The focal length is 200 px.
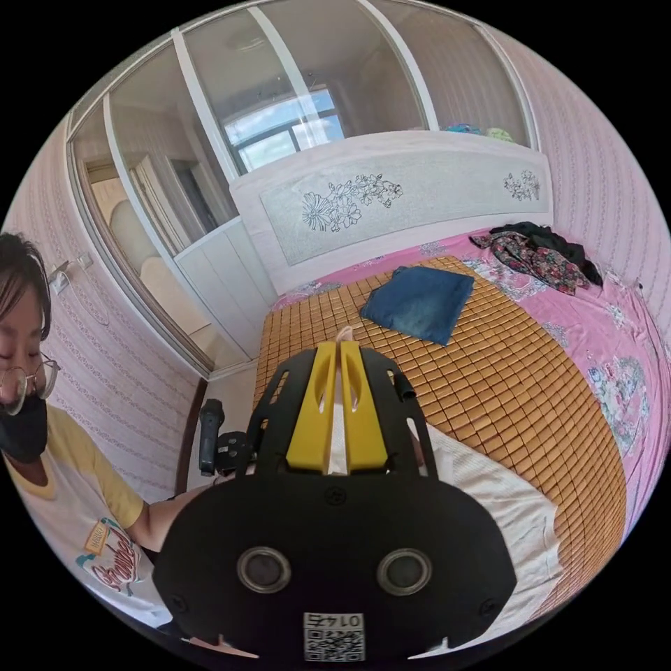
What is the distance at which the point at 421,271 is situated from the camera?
0.420 metres

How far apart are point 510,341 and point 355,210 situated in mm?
669

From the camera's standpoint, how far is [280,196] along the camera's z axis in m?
0.581

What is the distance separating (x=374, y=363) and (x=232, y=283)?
40.63 inches

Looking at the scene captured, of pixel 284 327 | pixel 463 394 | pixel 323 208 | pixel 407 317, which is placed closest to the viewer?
pixel 463 394

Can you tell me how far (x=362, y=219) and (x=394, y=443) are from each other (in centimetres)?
79.7

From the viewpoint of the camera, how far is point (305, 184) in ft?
1.863

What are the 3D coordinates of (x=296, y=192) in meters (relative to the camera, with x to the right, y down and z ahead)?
(-0.149, -0.535, 0.580)

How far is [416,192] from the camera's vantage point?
61.9 centimetres

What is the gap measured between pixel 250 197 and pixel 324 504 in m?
0.832

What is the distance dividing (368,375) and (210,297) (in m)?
1.137

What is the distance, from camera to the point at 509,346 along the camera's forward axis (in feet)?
0.860

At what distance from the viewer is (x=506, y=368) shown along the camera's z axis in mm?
240

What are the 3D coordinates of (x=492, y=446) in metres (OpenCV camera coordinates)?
(0.193, 0.131, 0.179)

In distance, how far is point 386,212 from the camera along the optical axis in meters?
0.663

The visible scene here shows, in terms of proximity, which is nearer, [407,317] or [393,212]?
[407,317]

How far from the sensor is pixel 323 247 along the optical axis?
0.723 m

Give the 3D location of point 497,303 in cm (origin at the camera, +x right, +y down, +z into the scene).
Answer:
(34.0, -8.1, 33.2)

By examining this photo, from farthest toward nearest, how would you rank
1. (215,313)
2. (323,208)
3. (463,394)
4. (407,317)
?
(215,313) → (323,208) → (407,317) → (463,394)

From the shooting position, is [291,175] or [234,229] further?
[234,229]

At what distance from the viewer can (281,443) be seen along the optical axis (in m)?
0.062

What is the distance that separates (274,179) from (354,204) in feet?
1.012

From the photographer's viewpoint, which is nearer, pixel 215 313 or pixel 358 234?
pixel 358 234
